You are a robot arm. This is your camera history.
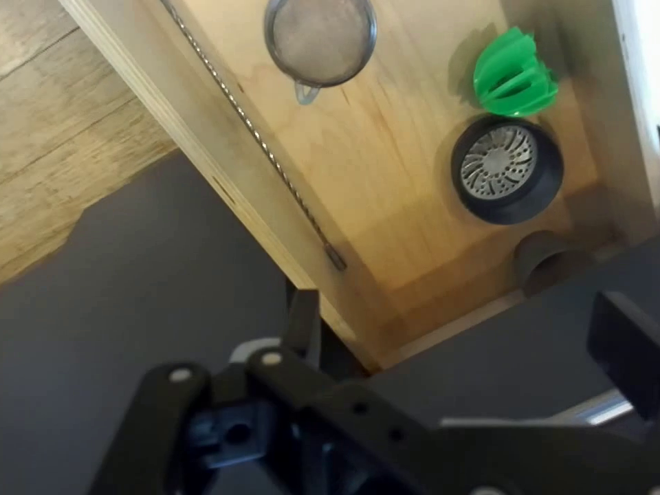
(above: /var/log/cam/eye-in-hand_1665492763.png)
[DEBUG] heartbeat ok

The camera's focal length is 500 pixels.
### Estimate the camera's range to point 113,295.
0.62 m

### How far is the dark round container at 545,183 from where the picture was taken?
0.41 m

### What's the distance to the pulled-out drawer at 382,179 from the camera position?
0.42 m

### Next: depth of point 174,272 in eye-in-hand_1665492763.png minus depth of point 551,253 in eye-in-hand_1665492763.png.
0.11 m

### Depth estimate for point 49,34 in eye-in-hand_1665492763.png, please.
0.88 m

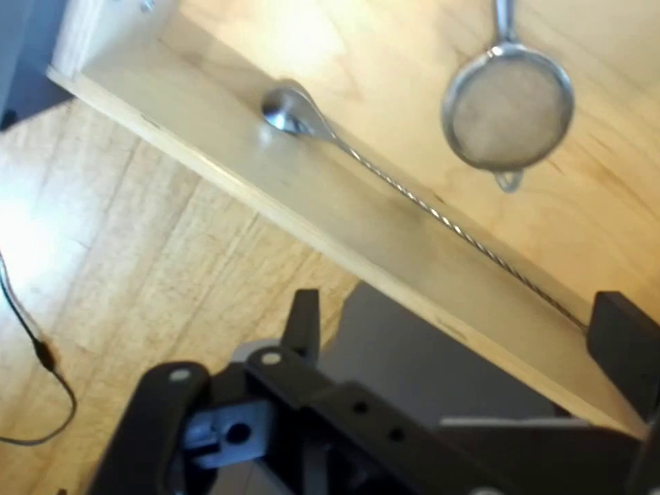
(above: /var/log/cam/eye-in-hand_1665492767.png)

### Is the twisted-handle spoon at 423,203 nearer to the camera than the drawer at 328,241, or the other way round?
the drawer

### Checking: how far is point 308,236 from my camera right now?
0.27 m

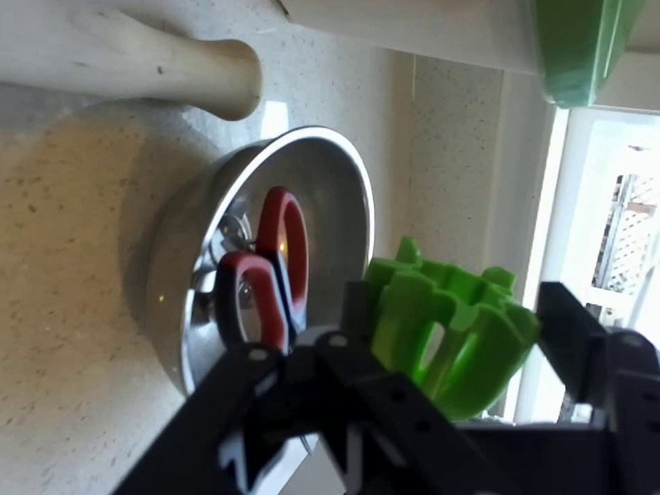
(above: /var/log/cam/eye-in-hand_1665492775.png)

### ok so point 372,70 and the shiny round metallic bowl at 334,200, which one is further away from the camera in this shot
point 372,70

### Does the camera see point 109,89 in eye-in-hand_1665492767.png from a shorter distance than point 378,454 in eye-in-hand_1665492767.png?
nope

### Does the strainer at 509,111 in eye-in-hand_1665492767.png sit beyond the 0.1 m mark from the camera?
yep

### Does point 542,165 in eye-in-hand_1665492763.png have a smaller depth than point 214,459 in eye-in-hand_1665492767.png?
nope

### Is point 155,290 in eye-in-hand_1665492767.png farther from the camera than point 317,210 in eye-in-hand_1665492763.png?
yep

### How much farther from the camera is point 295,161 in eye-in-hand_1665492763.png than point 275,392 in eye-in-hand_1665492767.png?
0.30 m

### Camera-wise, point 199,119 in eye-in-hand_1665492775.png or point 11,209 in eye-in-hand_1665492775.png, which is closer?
point 11,209 in eye-in-hand_1665492775.png

